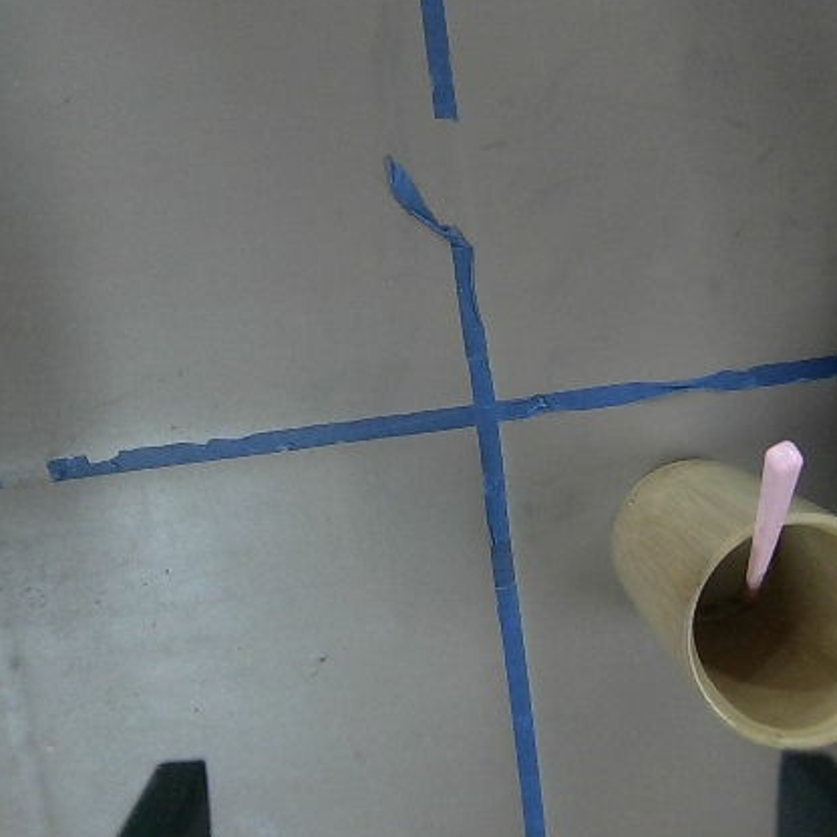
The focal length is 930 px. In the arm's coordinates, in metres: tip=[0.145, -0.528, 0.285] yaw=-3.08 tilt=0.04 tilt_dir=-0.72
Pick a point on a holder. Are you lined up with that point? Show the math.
Holder: pixel (777, 602)
Going straight down, the gripper lands at: (461, 523)
Offset right in the image ≈ 0.138 m
Offset up in the image ≈ -0.033 m
Image right, in the arm's axes = (cos(yaw), sin(yaw)) = (cos(-3.08), sin(-3.08)) = (-0.998, -0.062)
Image up, in the arm's axes = (-sin(yaw), cos(yaw)) = (0.062, -0.998)
Move = offset right × image right + offset up × image up = 0.138 × (-0.998, -0.062) + (-0.033) × (0.062, -0.998) = (-0.140, 0.024) m
Goal = tip + move = (0.145, -0.528) + (-0.140, 0.024) = (0.005, -0.504) m
Length of the move = √((-0.140)² + 0.024²) = 0.142 m
Lined up (within 0.02 m)? 0.142 ≥ 0.02, so no
